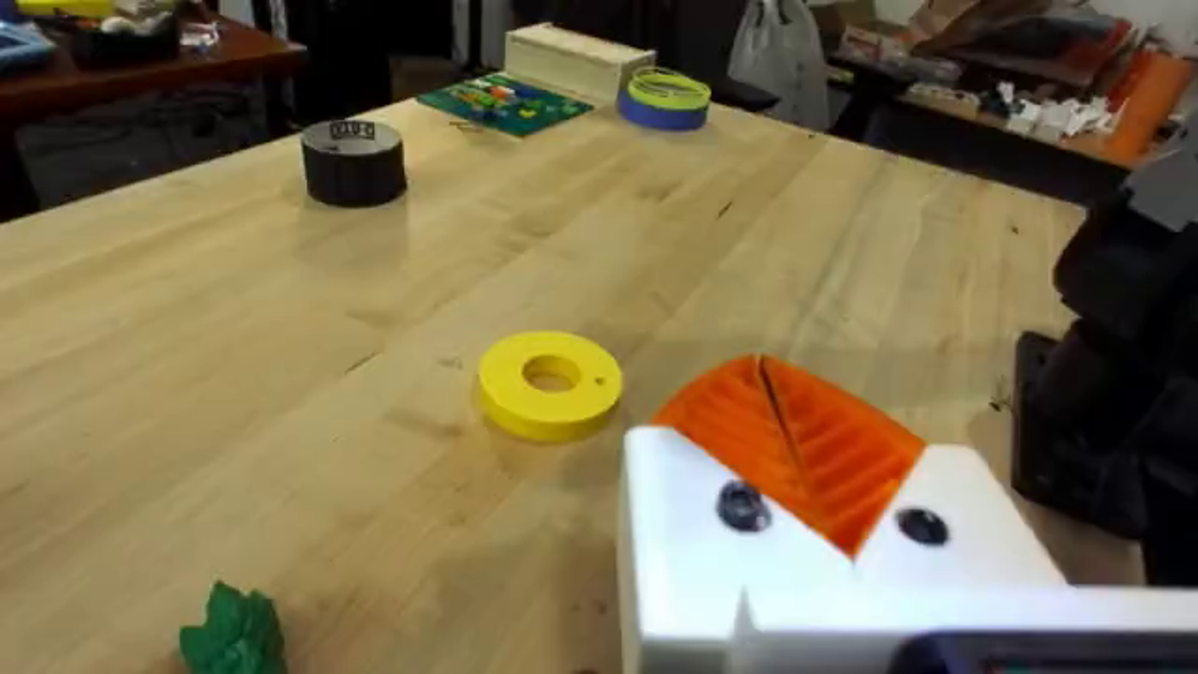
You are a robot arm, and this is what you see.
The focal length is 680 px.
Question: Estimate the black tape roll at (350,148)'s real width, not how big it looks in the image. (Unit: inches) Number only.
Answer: 3.2

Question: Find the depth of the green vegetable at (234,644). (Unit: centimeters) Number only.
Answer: 25.7

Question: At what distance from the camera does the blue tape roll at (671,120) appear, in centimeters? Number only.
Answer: 86.3

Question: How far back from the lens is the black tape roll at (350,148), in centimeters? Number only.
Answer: 58.9

